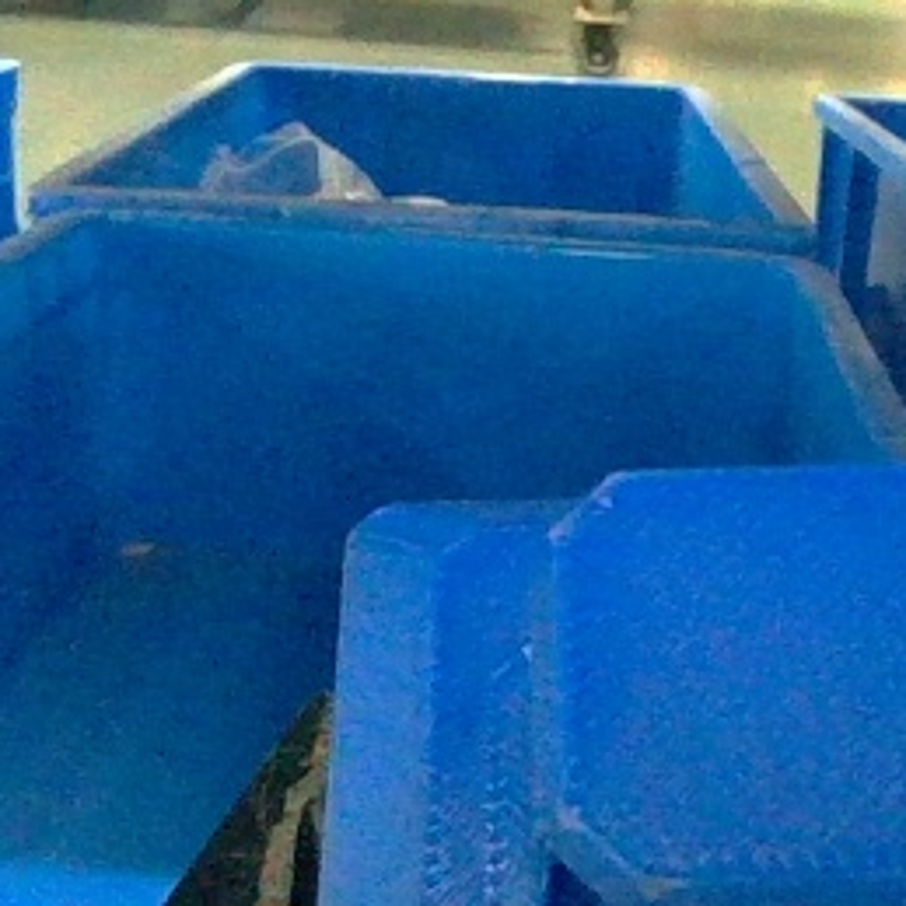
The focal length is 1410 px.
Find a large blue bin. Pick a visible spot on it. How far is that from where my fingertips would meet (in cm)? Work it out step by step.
Where the fingertips would meet: pixel (684, 736), depth ≈ 10.0 cm
Large blue bin: pixel (526, 159), depth ≈ 103.7 cm
Forward = object depth − fingertip depth = 103.7 − 10.0 = 93.7 cm
Right of the fingertips ≈ -3.5 cm
Down from the fingertips ≈ -21.3 cm
Straight-line distance = √(forward² + right² + down²) = √(93.7² + (-3.5)² + (-21.3)²) = 96.2 cm
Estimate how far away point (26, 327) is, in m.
0.536
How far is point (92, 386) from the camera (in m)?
0.602
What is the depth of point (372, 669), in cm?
7.5
